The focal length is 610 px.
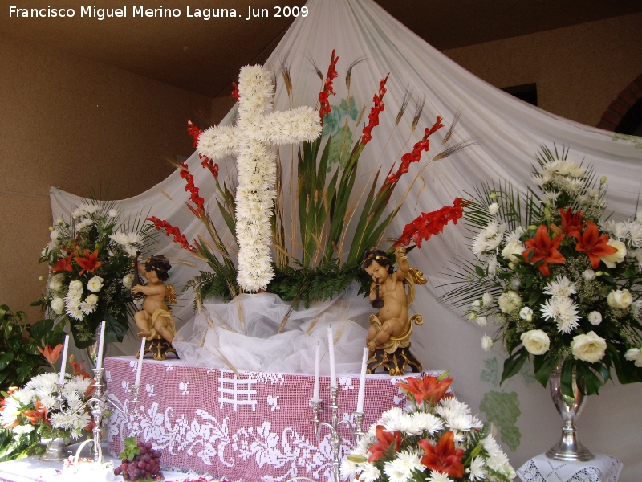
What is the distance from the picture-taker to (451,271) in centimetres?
207

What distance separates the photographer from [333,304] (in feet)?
6.57

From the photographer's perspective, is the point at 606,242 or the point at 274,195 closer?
the point at 606,242

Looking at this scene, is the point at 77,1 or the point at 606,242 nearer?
the point at 606,242

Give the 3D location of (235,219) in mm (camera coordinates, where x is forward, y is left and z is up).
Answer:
(2354, 328, 82)

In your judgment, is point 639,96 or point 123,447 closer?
point 123,447

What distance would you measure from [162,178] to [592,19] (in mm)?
2638

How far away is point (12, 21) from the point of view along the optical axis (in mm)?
3047

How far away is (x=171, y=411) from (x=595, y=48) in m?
2.65

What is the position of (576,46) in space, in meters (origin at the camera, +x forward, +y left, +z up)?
(3.14, -1.31, 0.99)

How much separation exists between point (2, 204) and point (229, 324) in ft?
5.90

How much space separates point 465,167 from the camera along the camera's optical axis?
82.5 inches

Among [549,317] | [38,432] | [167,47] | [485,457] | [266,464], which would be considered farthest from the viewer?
[167,47]

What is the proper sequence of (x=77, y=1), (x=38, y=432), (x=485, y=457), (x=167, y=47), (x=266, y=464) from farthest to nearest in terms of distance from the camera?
1. (x=167, y=47)
2. (x=77, y=1)
3. (x=38, y=432)
4. (x=266, y=464)
5. (x=485, y=457)

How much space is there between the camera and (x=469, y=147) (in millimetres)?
2055

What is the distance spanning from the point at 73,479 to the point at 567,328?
5.12 ft

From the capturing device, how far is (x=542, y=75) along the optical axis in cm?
323

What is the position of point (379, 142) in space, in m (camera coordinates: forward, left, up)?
(2.31, -0.22, 0.37)

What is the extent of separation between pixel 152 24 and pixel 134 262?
4.36ft

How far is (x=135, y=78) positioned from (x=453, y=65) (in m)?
2.40

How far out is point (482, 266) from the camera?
1912 mm

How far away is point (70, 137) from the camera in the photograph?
347 centimetres

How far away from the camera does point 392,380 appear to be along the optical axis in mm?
1722
